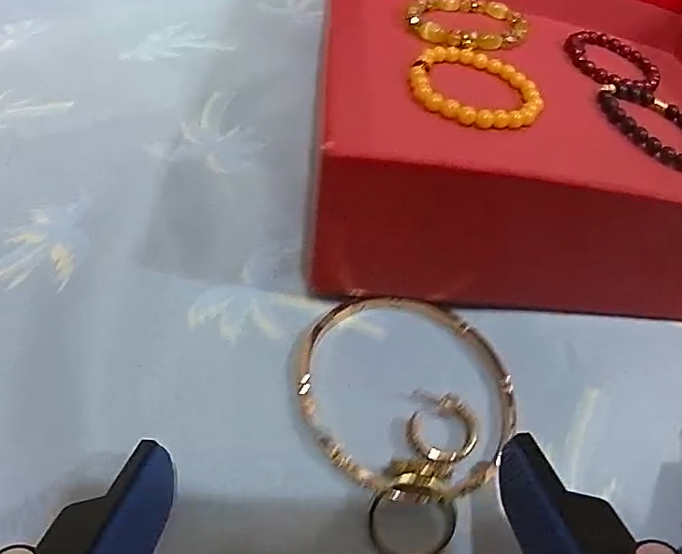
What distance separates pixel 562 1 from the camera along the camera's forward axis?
31.0 centimetres

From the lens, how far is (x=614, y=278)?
0.151 m

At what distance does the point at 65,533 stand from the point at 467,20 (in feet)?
1.017

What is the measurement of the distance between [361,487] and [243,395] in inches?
1.46

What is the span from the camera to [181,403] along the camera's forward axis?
13.7 cm

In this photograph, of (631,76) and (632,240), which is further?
(631,76)

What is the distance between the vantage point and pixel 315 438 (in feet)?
0.442

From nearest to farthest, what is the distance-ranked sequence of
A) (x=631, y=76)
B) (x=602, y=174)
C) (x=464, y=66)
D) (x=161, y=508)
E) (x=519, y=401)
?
1. (x=161, y=508)
2. (x=519, y=401)
3. (x=602, y=174)
4. (x=464, y=66)
5. (x=631, y=76)

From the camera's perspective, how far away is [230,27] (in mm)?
264

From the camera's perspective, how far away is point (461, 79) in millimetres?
251

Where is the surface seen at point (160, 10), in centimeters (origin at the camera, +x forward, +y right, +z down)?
(27.2, -9.5, -14.2)

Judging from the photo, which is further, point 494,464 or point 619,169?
point 619,169

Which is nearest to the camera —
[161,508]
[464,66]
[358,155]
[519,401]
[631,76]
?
[161,508]

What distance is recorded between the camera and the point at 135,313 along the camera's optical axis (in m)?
0.153

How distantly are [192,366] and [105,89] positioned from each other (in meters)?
0.144

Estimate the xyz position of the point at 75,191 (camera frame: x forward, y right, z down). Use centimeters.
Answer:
(18.1, -9.1, -3.0)

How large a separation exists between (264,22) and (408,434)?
0.221m

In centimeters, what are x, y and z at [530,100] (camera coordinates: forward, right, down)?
(23.8, 8.4, -7.9)

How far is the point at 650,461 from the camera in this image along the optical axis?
5.36 inches

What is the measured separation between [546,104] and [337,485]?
200mm

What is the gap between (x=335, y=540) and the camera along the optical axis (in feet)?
0.388

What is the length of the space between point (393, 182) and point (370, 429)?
5.9 cm

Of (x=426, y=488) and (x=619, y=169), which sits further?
(x=619, y=169)
